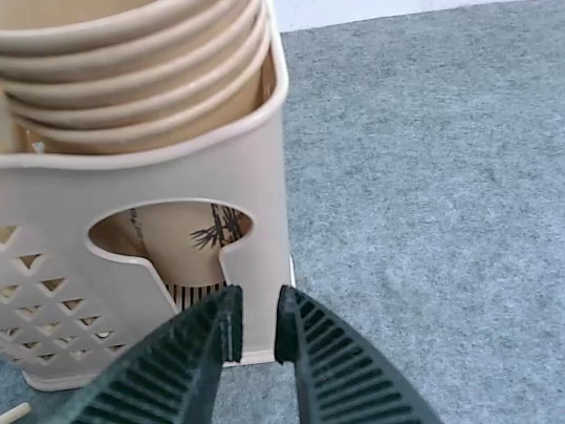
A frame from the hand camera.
Prompt: What's the distance to the point at 129,308 from the camera position in m?
Response: That's 0.180 metres.

Prompt: I want to know how far the point at 391,45 is from the camera. (Unit: m)
Response: About 0.431 metres.

Prompt: What distance is the point at 323,274 from the camera at in m?
Response: Somewhere near 0.270 metres.

Prompt: The point at 401,135 nearer to the lens than the point at 232,224? Write 1 for yes and 0 for no.
Response: 0

Prompt: Could you estimate how far the point at 17,237 is from the camera in m?
Response: Maybe 0.137 metres.

Prompt: how far away is the point at 122,140 from the camera in this shot
(Unit: m)
Response: Looks like 0.111 metres.

Prompt: I'm wondering how far the point at 129,308 is from the point at 232,224. (Unit: m)
Response: They're about 0.060 metres apart.

